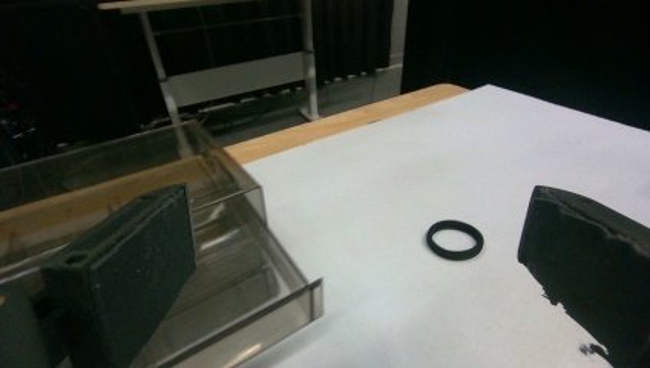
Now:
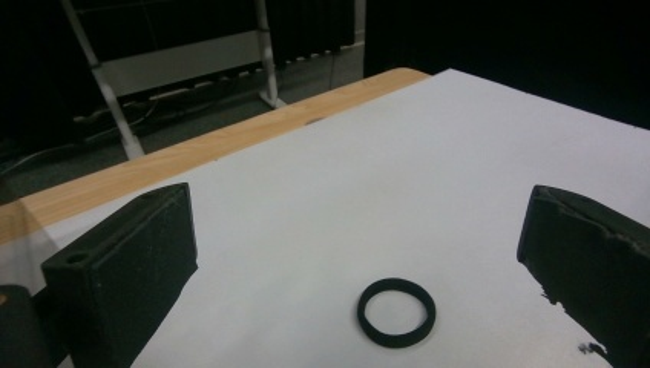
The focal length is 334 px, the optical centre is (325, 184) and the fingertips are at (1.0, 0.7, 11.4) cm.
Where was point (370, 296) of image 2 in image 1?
[434, 230]
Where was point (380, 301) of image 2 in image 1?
[442, 233]
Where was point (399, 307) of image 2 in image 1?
[456, 236]
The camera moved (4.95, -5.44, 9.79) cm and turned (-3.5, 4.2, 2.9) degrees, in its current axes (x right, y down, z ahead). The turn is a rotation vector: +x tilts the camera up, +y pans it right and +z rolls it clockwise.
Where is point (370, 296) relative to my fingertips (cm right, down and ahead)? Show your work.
Match in image 1: (434, 230)
Lens distortion: small
Without the rotation = (434, 230) rotated by (3.5, -4.2, -2.9) degrees = (409, 204)
Disparity in y = 204 − 296 = -92 px
Pixels from centre = 204 − 184 = 20 px
Depth = (focal length × move down − pixels from centre × move ahead) / disparity = (334 × (-5.44) − 20 × 9.79) / (-92) = (-1816.96 − 195.8) / (-92) = -2012.76 / (-92) = 21.9 cm
Right of the camera = (x − centre x) × depth / focal length = (370 − 325) × 21.9 / 334 = 3.0 cm
Down from the camera = (y − centre y) × depth / focal length = (296 − 184) × 21.9 / 334 = 7.3 cm
Offset = (right, down, depth) − fingertips = (3.0, 7.3, 21.9) − (1.0, 0.7, 11.4) = (2.0, 6.6, 10.5) cm
Would the fingertips close on that exact spot? no
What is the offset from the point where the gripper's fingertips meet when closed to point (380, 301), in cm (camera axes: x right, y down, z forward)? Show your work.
Match in image 1: (442, 233)
Lens distortion: small
Without the rotation = (442, 233) rotated by (3.5, -4.2, -2.9) degrees = (416, 206)
Disparity in y = 206 − 301 = -95 px
Pixels from centre = 206 − 184 = 22 px
Depth = (focal length × move down − pixels from centre × move ahead) / disparity = (334 × (-5.44) − 22 × 9.79) / (-95) = (-1816.96 − 215.38) / (-95) = -2032.34 / (-95) = 21.4 cm
Right of the camera = (x − centre x) × depth / focal length = (380 − 325) × 21.4 / 334 = 3.5 cm
Down from the camera = (y − centre y) × depth / focal length = (301 − 184) × 21.4 / 334 = 7.5 cm
Offset = (right, down, depth) − fingertips = (3.5, 7.5, 21.4) − (1.0, 0.7, 11.4) = (2.5, 6.8, 10.0) cm
Would the fingertips close on that exact spot? no
